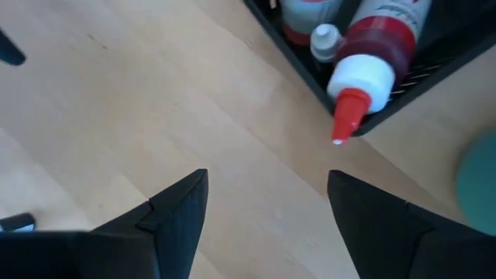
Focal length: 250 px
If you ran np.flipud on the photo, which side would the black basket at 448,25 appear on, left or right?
Right.

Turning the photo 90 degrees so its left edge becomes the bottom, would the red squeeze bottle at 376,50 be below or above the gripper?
Above.

